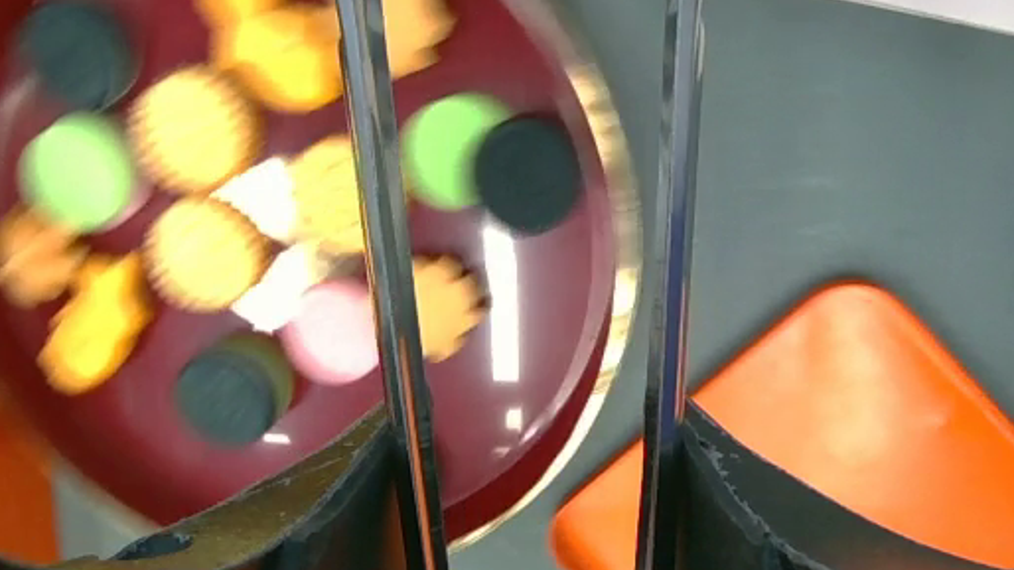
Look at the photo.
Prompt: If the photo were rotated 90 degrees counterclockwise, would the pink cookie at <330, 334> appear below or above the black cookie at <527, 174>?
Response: below

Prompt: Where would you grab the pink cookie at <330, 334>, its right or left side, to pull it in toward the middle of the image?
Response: right

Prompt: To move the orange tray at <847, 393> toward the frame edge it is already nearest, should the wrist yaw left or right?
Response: left

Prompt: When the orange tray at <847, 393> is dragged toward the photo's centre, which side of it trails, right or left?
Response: right

